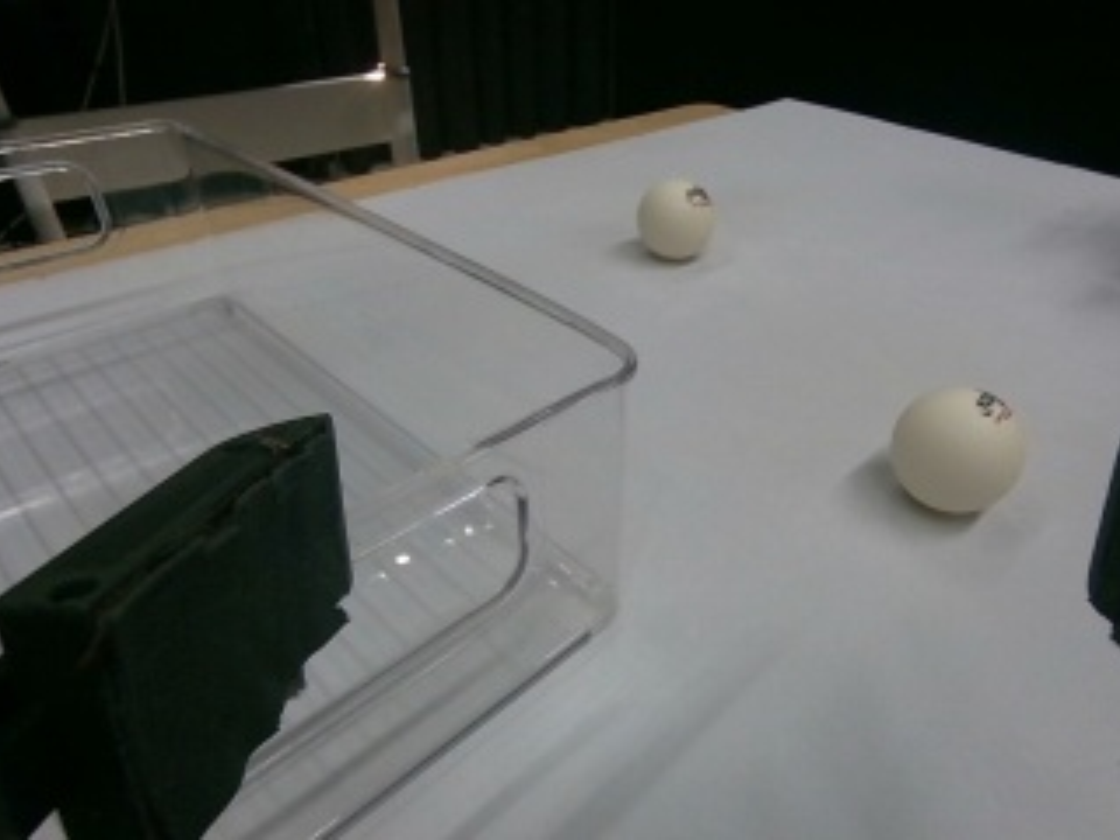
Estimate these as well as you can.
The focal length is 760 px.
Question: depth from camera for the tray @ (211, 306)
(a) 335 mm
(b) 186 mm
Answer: a

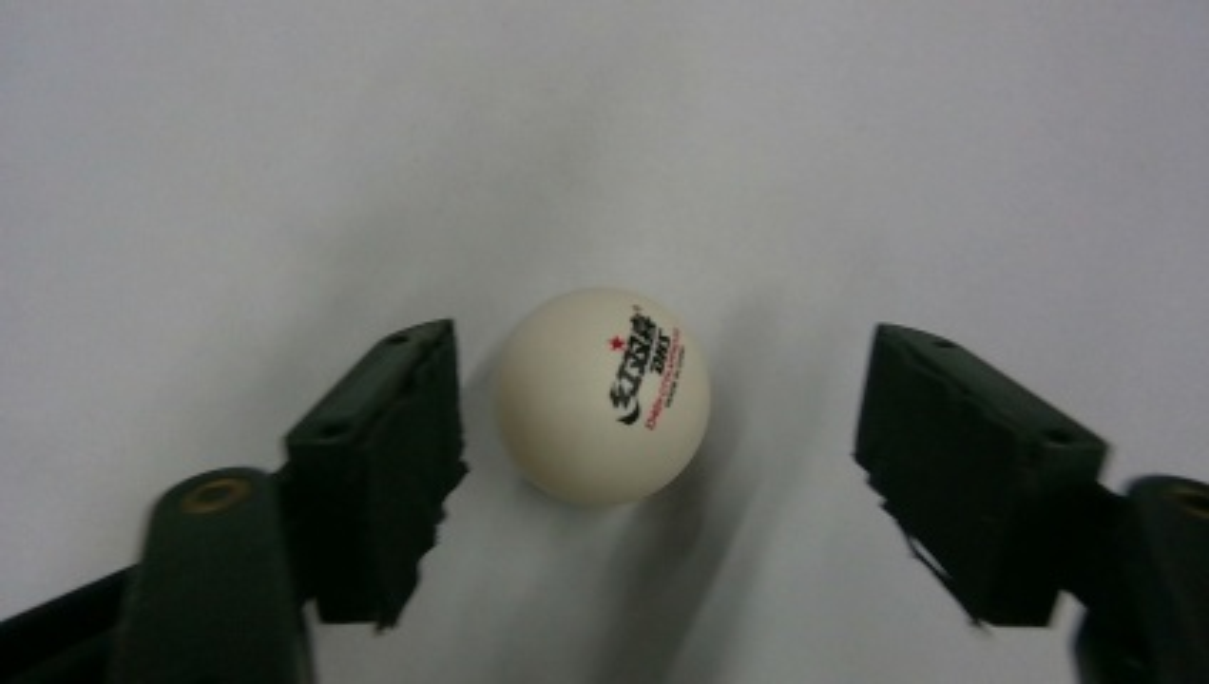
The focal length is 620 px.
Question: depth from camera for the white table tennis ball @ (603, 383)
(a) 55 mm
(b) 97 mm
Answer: b

